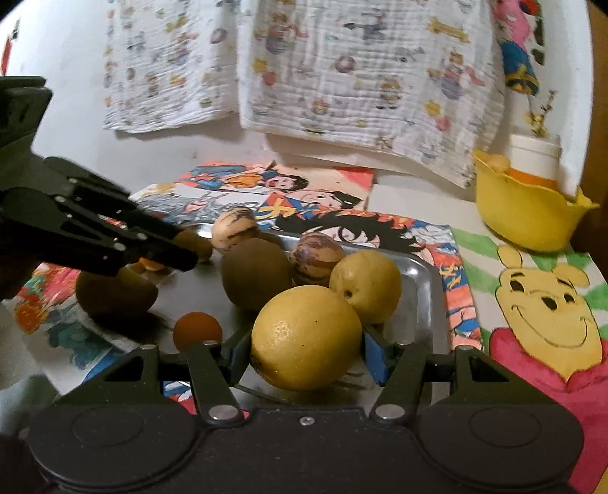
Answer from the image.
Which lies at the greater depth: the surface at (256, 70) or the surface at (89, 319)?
Of the surface at (256, 70) and the surface at (89, 319), the more remote from the camera is the surface at (256, 70).
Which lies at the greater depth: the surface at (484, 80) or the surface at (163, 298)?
Of the surface at (484, 80) and the surface at (163, 298), the more remote from the camera is the surface at (484, 80).
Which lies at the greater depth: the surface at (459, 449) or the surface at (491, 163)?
Of the surface at (459, 449) and the surface at (491, 163), the more remote from the camera is the surface at (491, 163).
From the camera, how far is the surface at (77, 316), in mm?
Measured from the camera, the surface at (77, 316) is 199mm away.
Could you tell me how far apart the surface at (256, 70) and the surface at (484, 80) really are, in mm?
In the real scene, the surface at (256, 70) and the surface at (484, 80) are separated by 379mm, point to point.
